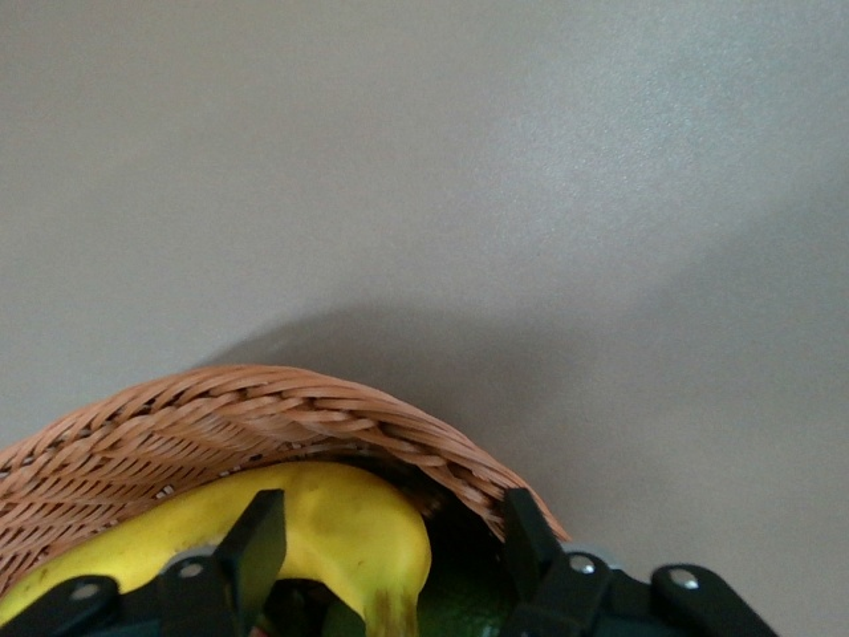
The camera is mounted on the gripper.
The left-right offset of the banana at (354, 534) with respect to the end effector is 1.2 cm to the left.
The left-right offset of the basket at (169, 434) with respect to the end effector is 8.4 cm to the left.
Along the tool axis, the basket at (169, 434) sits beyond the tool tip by 2.7 cm.
